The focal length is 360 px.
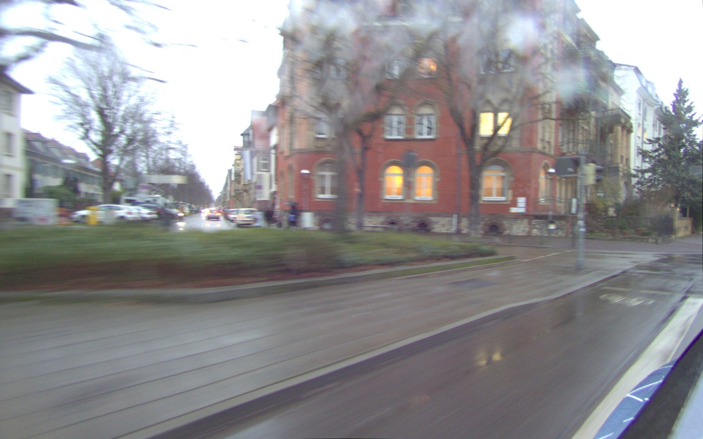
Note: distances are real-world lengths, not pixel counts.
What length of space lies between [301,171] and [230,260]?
19290 millimetres

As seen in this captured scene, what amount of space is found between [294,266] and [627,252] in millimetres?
14493

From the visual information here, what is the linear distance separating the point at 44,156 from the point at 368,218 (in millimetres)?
40054

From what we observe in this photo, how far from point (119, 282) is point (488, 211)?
21.7 meters

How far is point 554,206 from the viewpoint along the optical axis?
71.8 ft

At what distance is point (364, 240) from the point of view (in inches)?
408

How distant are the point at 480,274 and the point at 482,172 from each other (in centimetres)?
1265

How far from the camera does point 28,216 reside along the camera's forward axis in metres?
23.6

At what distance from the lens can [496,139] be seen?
23.1m

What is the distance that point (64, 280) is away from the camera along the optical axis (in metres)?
5.14

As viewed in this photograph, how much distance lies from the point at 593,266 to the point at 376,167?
15.3 m

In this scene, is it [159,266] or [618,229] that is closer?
[159,266]

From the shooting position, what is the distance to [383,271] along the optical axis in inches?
298

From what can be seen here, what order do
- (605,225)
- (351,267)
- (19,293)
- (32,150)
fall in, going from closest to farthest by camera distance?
(19,293) < (351,267) < (605,225) < (32,150)

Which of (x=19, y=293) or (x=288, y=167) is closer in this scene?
(x=19, y=293)

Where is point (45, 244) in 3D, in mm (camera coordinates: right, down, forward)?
(-4763, 439, 5742)

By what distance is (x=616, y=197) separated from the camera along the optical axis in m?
30.4

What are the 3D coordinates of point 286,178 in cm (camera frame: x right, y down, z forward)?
(-474, -276, 2832)

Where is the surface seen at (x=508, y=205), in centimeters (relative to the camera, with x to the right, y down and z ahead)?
(1012, -59, 2278)

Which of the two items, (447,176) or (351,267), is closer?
(351,267)

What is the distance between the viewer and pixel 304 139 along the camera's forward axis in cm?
2457

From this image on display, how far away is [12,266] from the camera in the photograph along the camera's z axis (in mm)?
5016

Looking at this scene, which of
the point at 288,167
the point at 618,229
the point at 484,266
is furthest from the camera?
the point at 288,167
